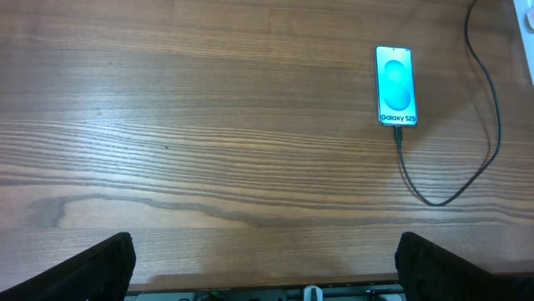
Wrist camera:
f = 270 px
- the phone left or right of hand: right
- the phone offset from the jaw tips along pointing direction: 38.3 centimeters
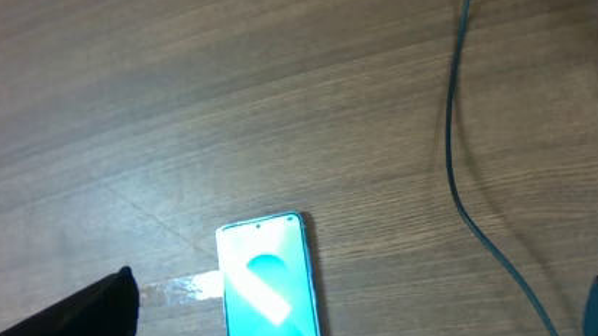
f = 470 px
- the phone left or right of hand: left
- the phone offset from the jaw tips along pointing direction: 18.2 centimeters
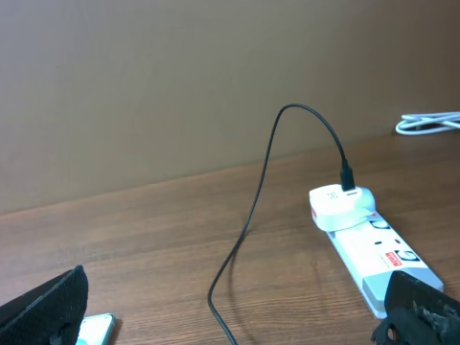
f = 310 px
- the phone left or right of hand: left
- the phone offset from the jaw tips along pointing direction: 15.8 centimeters
